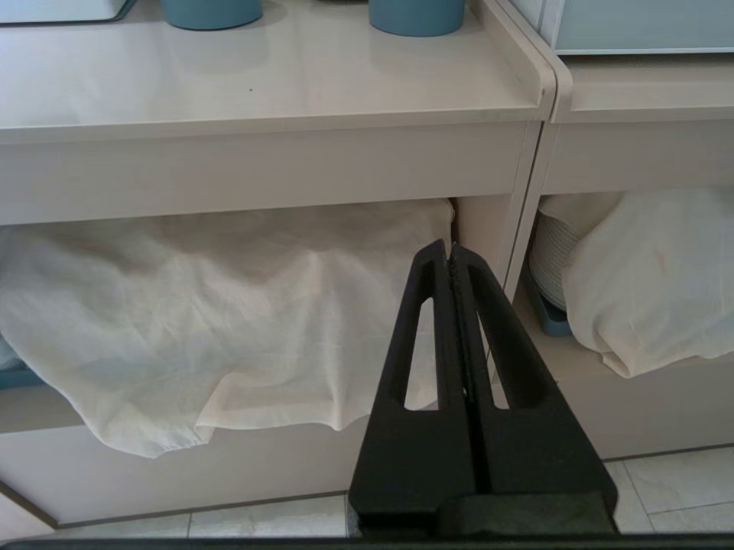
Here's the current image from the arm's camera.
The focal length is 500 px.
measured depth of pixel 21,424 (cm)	80.9
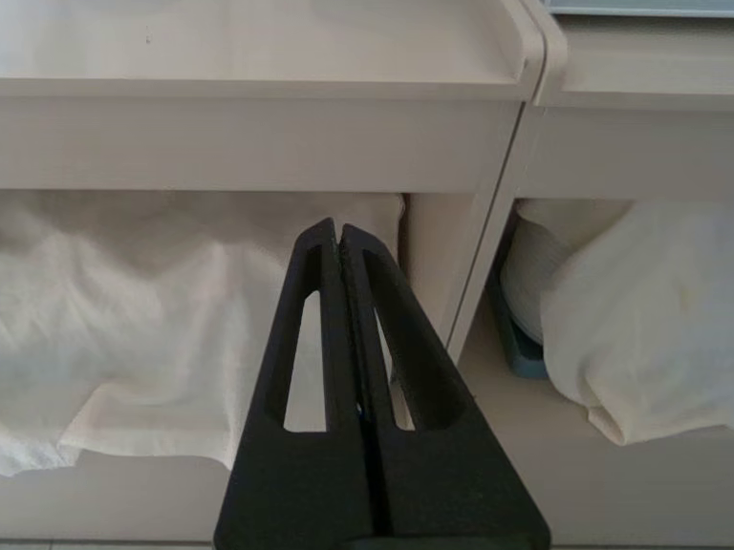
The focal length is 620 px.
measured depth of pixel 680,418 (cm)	84.8
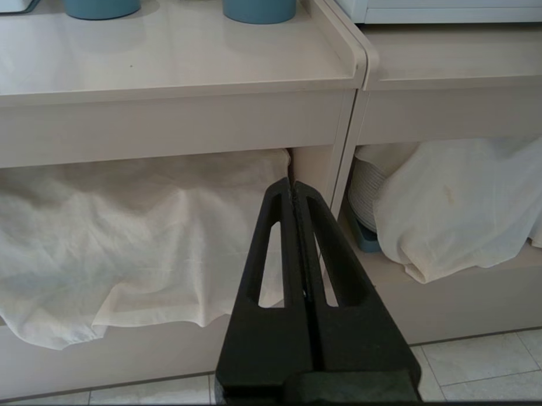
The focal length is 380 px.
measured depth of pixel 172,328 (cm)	84.0
